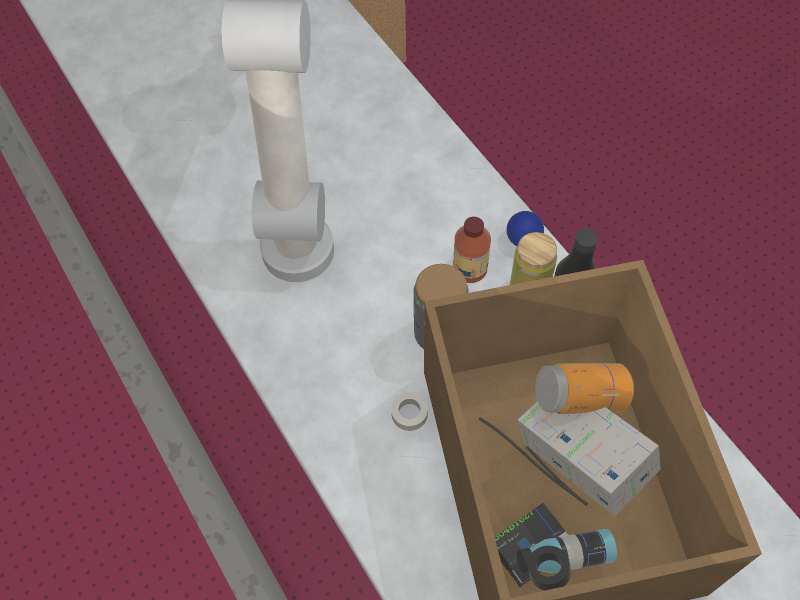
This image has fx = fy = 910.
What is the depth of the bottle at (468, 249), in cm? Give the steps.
Actual size ≈ 5.3 cm
Edges: (454, 248), (489, 251)
Size in pixels = √((489 - 454)² + (251 - 248)²) = 35 px
Depth = focal length × actual size / size in pixels = 910 × 5.3 / 35 = 137.8 cm
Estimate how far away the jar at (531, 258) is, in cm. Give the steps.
Actual size ≈ 6.1 cm
Edges: (514, 256), (555, 263)
Size in pixels = √((555 - 514)² + (263 - 256)²) = 42 px
Depth = focal length × actual size / size in pixels = 910 × 6.1 / 42 = 132.2 cm
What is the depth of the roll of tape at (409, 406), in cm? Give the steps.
Actual size ≈ 5.7 cm
Edges: (409, 392), (409, 430)
Size in pixels = 430 - 392 = 38 px
Depth = focal length × actual size / size in pixels = 910 × 5.7 / 38 = 136.5 cm
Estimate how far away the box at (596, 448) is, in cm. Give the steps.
Actual size ≈ 14.7 cm
Edges: (551, 412), (643, 486)
Size in pixels = √((643 - 551)² + (486 - 412)²) = 118 px
Depth = focal length × actual size / size in pixels = 910 × 14.7 / 118 = 113.4 cm
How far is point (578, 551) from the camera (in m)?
1.17
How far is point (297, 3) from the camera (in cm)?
114.3
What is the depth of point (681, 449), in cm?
117.6
